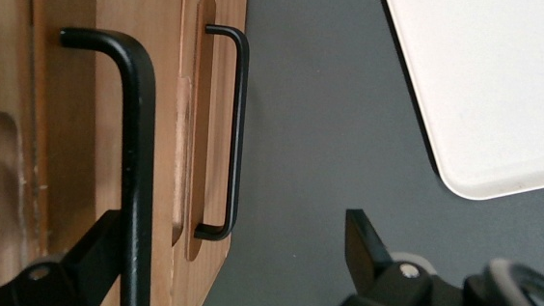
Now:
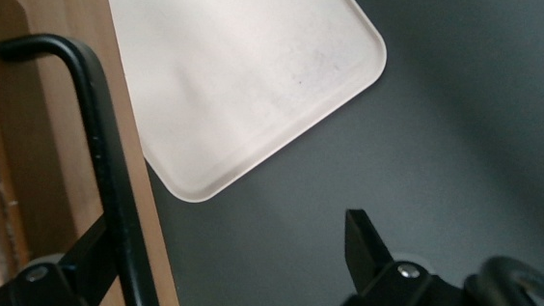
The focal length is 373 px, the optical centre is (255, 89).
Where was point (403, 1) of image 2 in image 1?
out of view
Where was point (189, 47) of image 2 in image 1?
[523, 36]
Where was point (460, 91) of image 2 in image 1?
out of view
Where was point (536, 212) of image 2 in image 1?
out of view
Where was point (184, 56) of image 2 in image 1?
[512, 43]
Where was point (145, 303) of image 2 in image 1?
on the gripper
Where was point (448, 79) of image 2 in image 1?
out of view
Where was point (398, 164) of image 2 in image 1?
out of view
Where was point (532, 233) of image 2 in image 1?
out of view
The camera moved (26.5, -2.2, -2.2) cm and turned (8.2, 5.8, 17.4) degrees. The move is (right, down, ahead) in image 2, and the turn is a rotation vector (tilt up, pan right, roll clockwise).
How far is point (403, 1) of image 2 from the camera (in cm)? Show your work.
Match in image 1: out of view, so can't triangulate
Estimated depth ≈ 37.1 cm
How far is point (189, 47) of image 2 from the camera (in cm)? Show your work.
Match in image 1: (523, 36)
Lens distortion: small
Without the rotation = (523, 36) rotated by (-8.2, -5.8, -17.4) degrees = (447, 25)
Disparity in x = 447 − 189 = 258 px
Pixels from centre = 447 − 255 = 192 px
Depth = (focal length × move right − pixels from centre × move ahead) ÷ disparity = (373 × 26.5 − 192 × (-2.2)) ÷ 258 = (9884.5 − (-422.4)) ÷ 258 = 10306.9 ÷ 258 = 39.9 cm
